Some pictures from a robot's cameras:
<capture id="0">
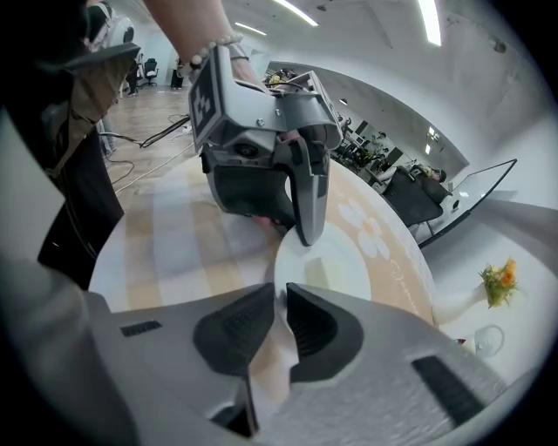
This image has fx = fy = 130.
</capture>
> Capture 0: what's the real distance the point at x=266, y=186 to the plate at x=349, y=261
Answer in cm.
13.8 centimeters
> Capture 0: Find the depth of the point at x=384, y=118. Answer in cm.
268.7 centimeters
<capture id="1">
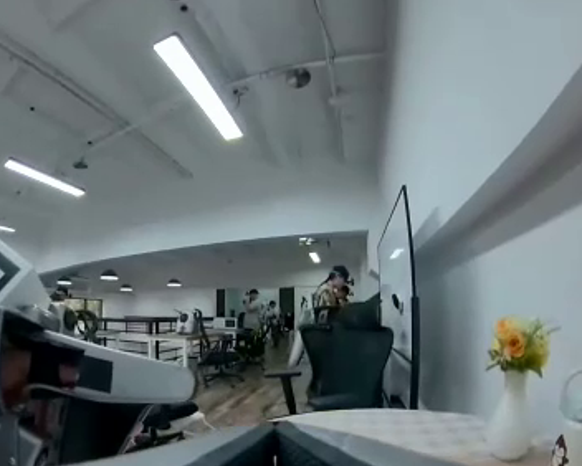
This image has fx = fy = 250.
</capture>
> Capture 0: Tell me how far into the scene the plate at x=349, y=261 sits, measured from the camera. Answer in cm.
15.3 centimeters
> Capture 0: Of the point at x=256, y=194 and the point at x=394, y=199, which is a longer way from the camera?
the point at x=394, y=199
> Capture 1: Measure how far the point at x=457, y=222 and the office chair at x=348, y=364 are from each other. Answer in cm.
94.6 centimeters
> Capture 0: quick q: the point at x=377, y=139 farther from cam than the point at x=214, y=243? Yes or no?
yes
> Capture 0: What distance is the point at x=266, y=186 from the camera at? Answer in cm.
13.4 centimeters
